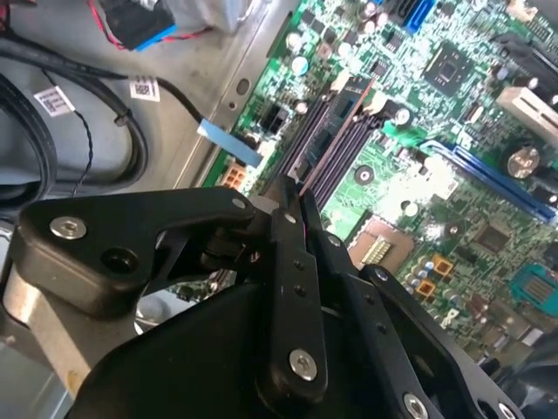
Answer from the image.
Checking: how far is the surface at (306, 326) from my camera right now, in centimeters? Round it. Its depth is about 7 centimeters.
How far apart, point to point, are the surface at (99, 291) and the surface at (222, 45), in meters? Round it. 0.16 meters or so.
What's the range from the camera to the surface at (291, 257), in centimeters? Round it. It's about 9 centimeters away.
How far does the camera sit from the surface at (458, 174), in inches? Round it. 8 inches from the camera.
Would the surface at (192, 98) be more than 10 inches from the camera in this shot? No.
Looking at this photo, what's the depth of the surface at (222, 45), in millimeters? 185 millimeters from the camera.
